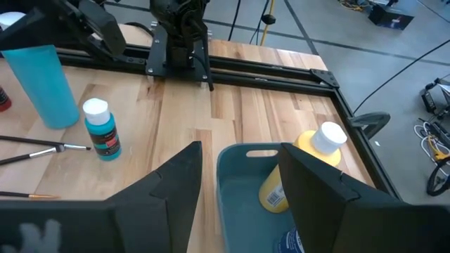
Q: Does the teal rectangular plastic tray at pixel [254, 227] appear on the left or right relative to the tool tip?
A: Right
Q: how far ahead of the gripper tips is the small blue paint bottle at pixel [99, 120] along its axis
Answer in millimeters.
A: 163 millimeters
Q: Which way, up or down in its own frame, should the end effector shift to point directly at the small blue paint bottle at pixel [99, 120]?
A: Down
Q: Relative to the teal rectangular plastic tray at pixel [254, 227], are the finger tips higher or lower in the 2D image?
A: Higher
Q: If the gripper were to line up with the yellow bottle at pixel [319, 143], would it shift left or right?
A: Right
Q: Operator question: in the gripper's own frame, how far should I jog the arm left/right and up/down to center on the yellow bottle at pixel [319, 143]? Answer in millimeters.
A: 86 millimeters right, 39 millimeters down
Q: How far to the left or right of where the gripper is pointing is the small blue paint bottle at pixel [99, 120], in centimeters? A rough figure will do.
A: 16 centimeters left
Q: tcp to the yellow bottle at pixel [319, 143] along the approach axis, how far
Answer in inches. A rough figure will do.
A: 4 inches
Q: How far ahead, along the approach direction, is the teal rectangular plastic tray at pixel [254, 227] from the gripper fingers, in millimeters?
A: 149 millimeters
